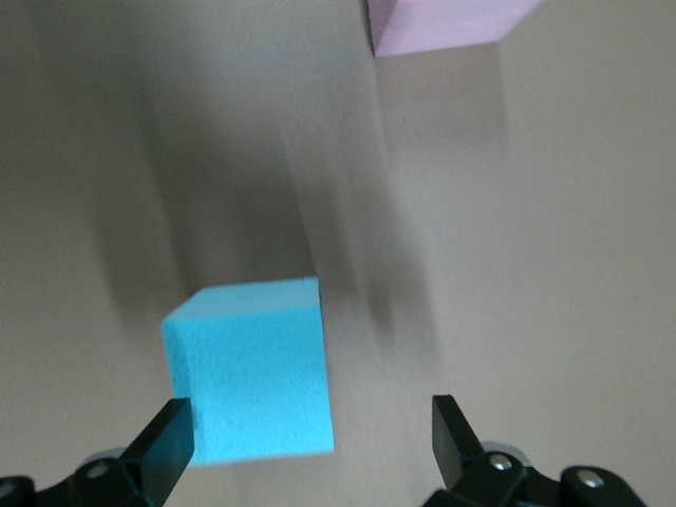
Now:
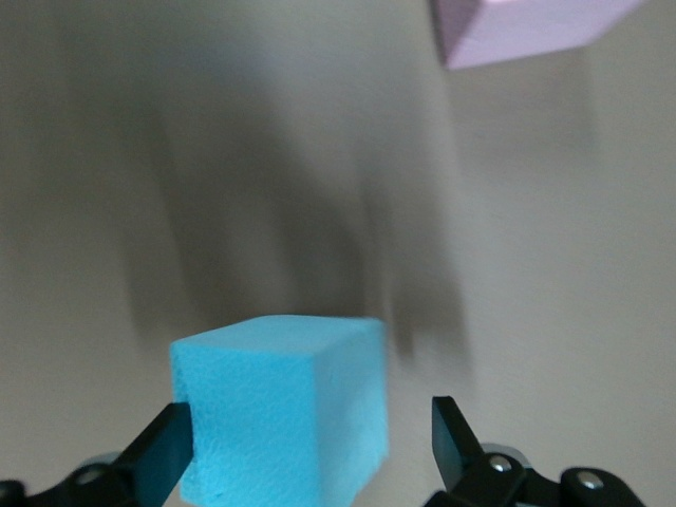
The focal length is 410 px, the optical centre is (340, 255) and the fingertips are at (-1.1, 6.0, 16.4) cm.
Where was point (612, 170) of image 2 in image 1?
[520, 154]
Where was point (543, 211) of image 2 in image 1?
[463, 191]
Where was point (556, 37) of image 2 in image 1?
[469, 32]
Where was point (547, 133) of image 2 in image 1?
[464, 119]
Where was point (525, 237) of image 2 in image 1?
[449, 214]
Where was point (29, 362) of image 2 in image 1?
out of view
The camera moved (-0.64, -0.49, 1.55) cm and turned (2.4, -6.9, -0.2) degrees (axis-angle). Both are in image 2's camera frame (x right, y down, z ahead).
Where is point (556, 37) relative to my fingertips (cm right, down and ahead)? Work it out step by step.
Same point in image 1: (469, 32)
Lens distortion: small
Corrected for the turn = (469, 32) rotated by (-2.4, 6.9, 0.2) degrees = (523, 45)
Shift in x = 523 − 556 = -33 px
Pixels from centre = 523 − 340 = 183 px
Depth = (focal length × move right − pixels from centre × move ahead) ÷ shift = (410 × (-0.64) − 183 × 1.55) ÷ (-33) = (-262.4 − 283.65) ÷ (-33) = -546.05 ÷ (-33) = 16.5 cm
Right of the camera ≈ 8.8 cm
Down from the camera ≈ -8.9 cm
Offset = (right, down, depth) − fingertips = (8.8, -8.9, 16.5) − (-1.1, 6.0, 16.4) = (9.9, -14.9, 0.1) cm
Is that point where the fingertips would close? no
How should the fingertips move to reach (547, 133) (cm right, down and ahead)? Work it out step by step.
Same point in image 1: (464, 119)
Lens distortion: small
Corrected for the turn = (464, 119) rotated by (-2.4, 6.9, 0.2) degrees = (519, 133)
Shift in x = 519 − 547 = -28 px
Pixels from centre = 519 − 340 = 179 px
Depth = (focal length × move right − pixels from centre × move ahead) ÷ shift = (410 × (-0.64) − 179 × 1.55) ÷ (-28) = (-262.4 − 277.45) ÷ (-28) = -539.85 ÷ (-28) = 19.3 cm
Right of the camera = (x − centre x) × depth ÷ focal length = (547 − 340) × 19.3 ÷ 410 = 9.7 cm
Down from the camera = (y − centre y) × depth ÷ focal length = (133 − 255) × 19.3 ÷ 410 = -5.7 cm
Offset = (right, down, depth) − fingertips = (9.7, -5.7, 19.3) − (-1.1, 6.0, 16.4) = (10.8, -11.7, 2.9) cm
Is that point where the fingertips would close? no
